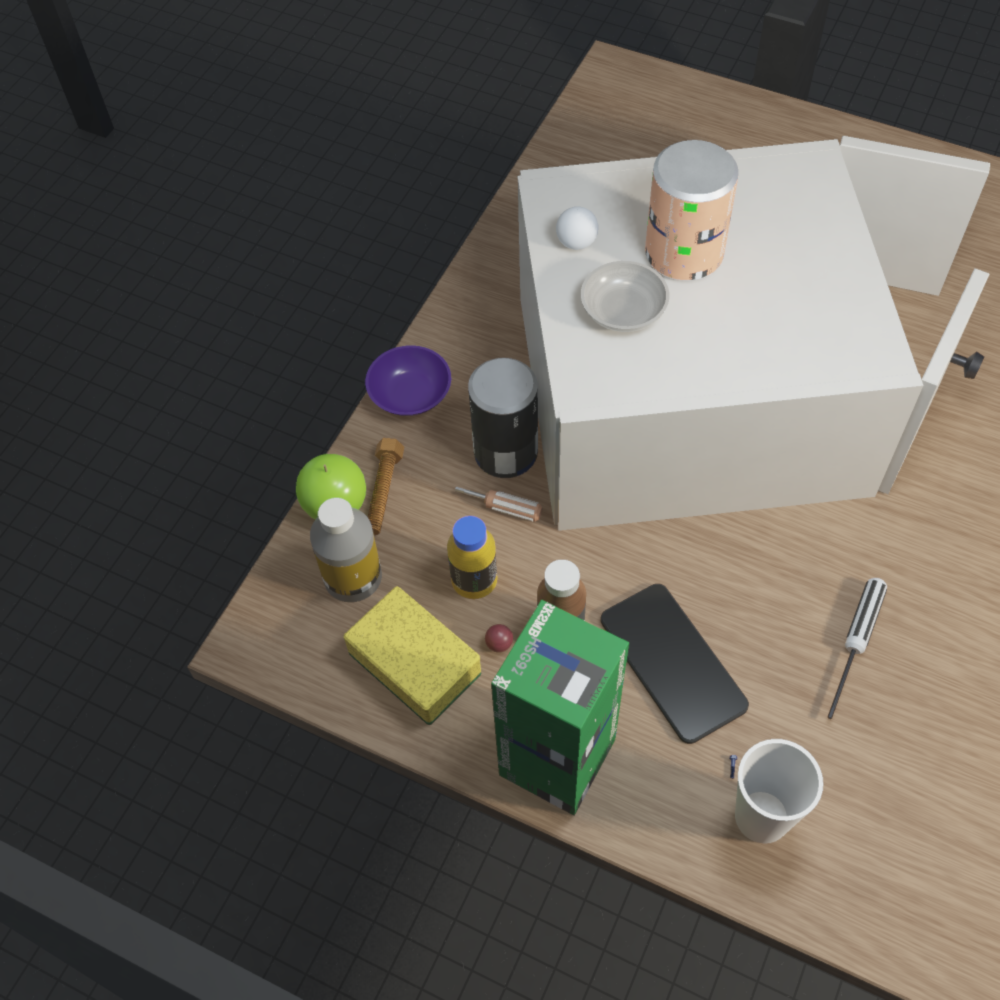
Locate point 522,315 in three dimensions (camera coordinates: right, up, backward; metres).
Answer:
(0.025, 0.204, -1.395)

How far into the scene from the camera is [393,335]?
8.384 ft

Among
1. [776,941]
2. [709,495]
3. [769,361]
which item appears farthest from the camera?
[709,495]

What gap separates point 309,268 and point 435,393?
1.412 m

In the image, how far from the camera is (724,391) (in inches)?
43.50

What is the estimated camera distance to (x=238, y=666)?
1185mm

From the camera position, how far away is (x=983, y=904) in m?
1.053

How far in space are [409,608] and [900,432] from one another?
482 mm

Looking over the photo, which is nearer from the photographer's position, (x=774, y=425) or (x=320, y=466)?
(x=774, y=425)

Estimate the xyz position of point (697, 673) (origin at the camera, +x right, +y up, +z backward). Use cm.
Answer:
(18.2, -16.0, -115.9)

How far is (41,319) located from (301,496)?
1613 millimetres

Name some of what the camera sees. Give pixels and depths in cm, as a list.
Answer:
- bottle [472, 558]: 115.4 cm
- bowl [625, 296]: 115.9 cm

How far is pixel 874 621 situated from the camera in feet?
3.859

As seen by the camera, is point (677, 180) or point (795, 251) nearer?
point (677, 180)

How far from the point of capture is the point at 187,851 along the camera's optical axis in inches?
79.57

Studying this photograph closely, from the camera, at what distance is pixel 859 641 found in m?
1.160

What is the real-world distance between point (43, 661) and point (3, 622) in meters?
0.115

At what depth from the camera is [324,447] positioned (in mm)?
2418
